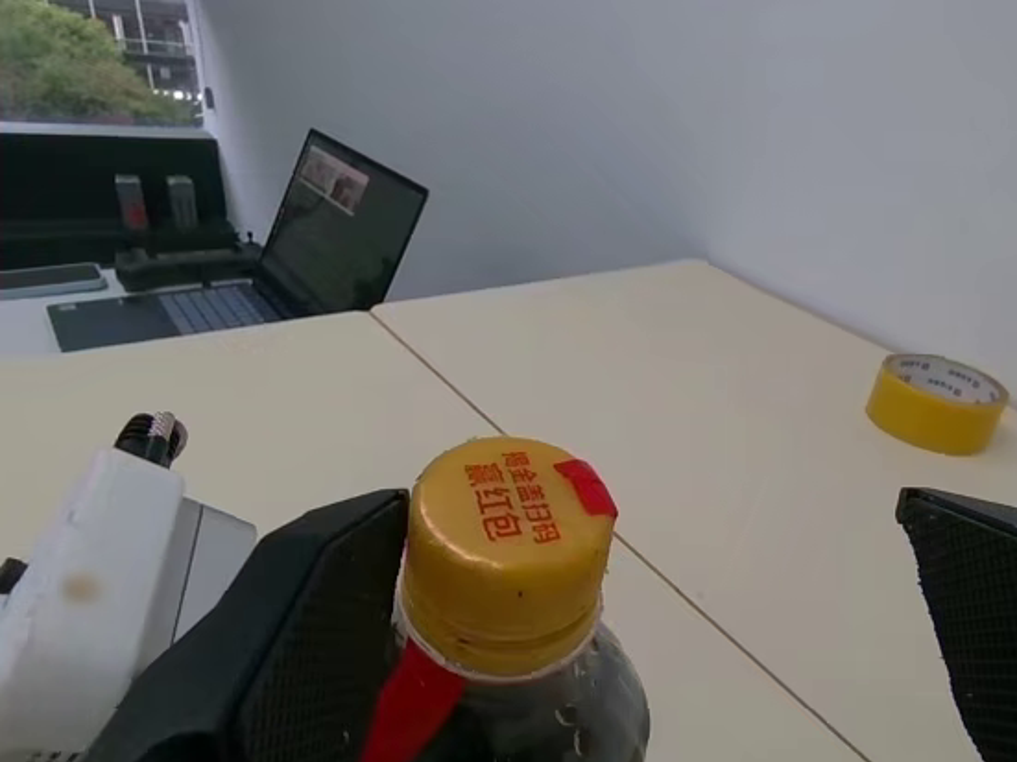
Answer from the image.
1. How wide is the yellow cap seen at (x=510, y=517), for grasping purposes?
approx. 0.027m
